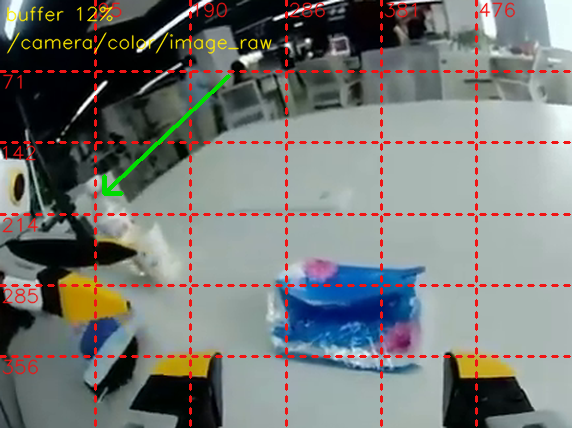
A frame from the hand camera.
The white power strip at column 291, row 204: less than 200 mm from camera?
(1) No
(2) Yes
(1) No
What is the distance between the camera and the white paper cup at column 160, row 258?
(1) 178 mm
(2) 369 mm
(2) 369 mm
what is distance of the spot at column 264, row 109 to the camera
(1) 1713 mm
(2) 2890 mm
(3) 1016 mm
(2) 2890 mm
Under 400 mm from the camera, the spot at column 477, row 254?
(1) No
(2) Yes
(2) Yes
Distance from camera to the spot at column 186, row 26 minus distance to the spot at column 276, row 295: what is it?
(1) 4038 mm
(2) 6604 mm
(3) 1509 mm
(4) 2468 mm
(1) 4038 mm
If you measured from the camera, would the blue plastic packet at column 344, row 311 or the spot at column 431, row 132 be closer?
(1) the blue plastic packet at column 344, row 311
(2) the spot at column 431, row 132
(1) the blue plastic packet at column 344, row 311
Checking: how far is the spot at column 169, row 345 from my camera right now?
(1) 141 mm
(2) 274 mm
(2) 274 mm
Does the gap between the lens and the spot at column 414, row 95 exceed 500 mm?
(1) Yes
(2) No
(1) Yes
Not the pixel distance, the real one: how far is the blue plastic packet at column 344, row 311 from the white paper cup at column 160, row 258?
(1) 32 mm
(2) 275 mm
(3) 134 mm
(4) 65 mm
(2) 275 mm
